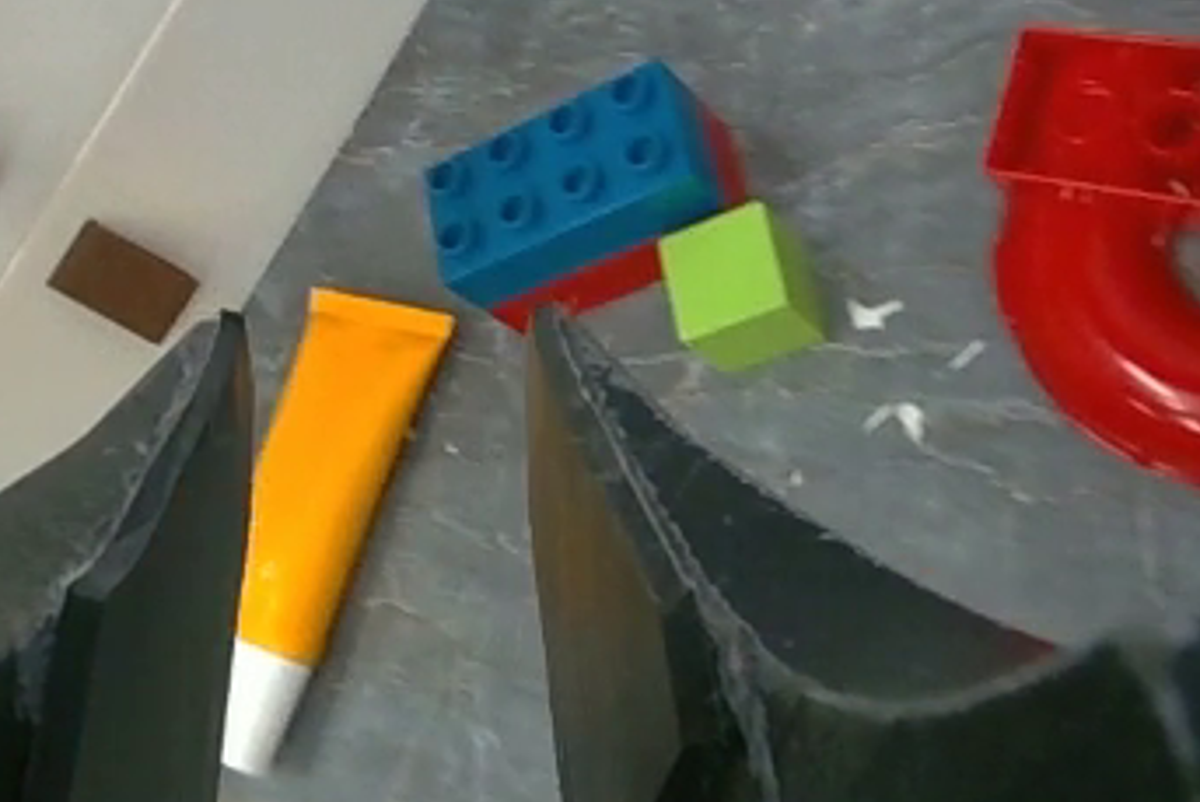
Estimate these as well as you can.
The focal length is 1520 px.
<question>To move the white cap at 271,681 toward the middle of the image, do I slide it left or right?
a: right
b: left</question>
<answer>a: right</answer>
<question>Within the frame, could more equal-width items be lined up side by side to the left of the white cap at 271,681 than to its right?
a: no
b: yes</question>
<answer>a: no</answer>
